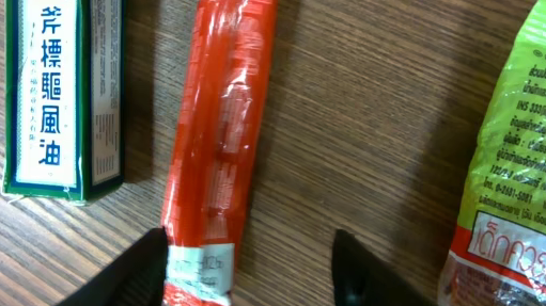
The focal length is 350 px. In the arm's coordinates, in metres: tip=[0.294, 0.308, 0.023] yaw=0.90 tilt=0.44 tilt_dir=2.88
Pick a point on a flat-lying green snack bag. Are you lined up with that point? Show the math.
Flat-lying green snack bag: at (519, 268)
Going straight down, the gripper lands at: (265, 210)
Gap right in the picture ≈ 0.071 m
Gap up in the picture ≈ -0.005 m
Picture right, in the arm's axes = (cos(yaw), sin(yaw)) = (cos(0.90), sin(0.90)) = (0.622, 0.783)
Picture up, in the arm's axes = (-sin(yaw), cos(yaw)) = (-0.783, 0.622)
Move = gap right * picture right + gap up * picture up = 0.071 * (0.622, 0.783) + (-0.005) * (-0.783, 0.622) = (0.048, 0.052) m
New position = tip + move = (0.294, 0.308) + (0.048, 0.052) = (0.342, 0.360) m
Distance to move = sqrt(0.048^2 + 0.052^2) = 0.071 m
Lined up (within 0.02 m)? 0.071 >= 0.02, so no
